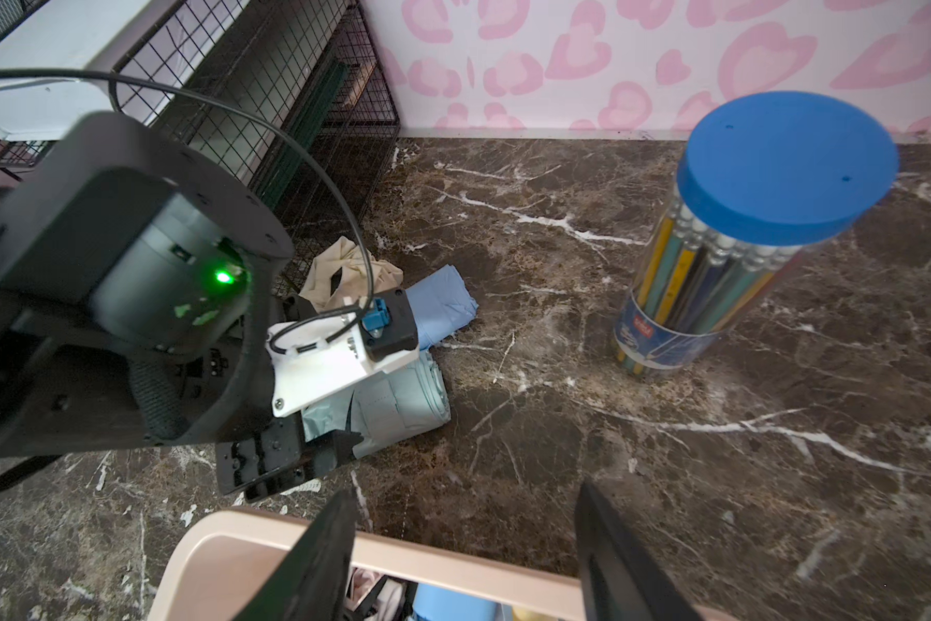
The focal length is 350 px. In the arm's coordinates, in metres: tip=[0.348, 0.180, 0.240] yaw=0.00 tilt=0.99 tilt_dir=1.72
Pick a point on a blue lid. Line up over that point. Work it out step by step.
Blue lid: pixel (787, 161)
Where the gripper would land: (514, 519)
Offset right in the image: about 0.130 m
Offset up in the image: about 0.115 m
Image right, in the arm's axes = (cos(yaw), sin(yaw)) = (cos(0.00), sin(0.00)) = (1.000, 0.000)
Image up, in the arm's axes = (-sin(yaw), cos(yaw)) = (0.000, 1.000)
Move = offset right * image right + offset up * image up = 0.130 * (1.000, 0.000) + 0.115 * (0.000, 1.000) = (0.130, 0.115) m
New position = tip + move = (0.348, 0.180) + (0.130, 0.115) = (0.478, 0.295) m
Length of the move = sqrt(0.130^2 + 0.115^2) = 0.174 m
Lined up before the move (within 0.02 m)? 0.174 >= 0.02, so no
